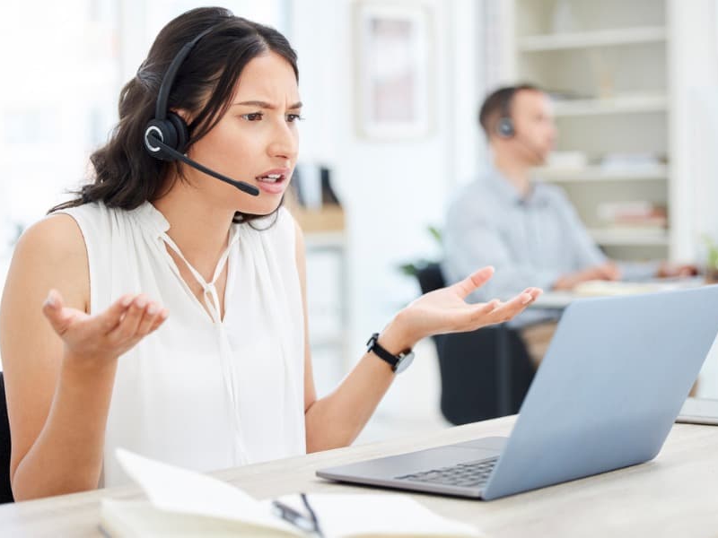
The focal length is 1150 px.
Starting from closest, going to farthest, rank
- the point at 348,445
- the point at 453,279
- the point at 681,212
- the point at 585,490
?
the point at 585,490 < the point at 348,445 < the point at 453,279 < the point at 681,212

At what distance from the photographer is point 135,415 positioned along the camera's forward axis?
1.56m

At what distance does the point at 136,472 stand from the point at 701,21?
4.78 m

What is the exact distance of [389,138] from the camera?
18.9 feet

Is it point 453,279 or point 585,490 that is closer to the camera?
point 585,490

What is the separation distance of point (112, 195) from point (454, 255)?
231cm

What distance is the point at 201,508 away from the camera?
884 mm

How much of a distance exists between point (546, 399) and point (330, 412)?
74 centimetres

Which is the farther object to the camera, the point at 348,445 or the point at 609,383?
the point at 348,445

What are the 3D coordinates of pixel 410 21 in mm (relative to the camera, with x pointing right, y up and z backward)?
(264, 1264, -5875)

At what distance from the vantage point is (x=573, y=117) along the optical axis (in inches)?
229

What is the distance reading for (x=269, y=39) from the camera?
1684 millimetres

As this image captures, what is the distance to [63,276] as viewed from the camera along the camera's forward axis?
59.1 inches

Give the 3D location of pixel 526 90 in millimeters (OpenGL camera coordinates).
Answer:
(629, 673, -4324)

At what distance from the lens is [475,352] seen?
3.62m

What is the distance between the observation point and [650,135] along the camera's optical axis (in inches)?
220

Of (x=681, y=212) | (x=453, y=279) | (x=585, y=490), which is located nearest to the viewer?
(x=585, y=490)

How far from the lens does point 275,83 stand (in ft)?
5.41

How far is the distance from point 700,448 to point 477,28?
4993 millimetres

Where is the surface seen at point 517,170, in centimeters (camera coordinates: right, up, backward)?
(58, 36, -418)

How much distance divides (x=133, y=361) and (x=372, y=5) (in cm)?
435

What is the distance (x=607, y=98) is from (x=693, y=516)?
476 cm

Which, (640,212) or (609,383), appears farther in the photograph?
(640,212)
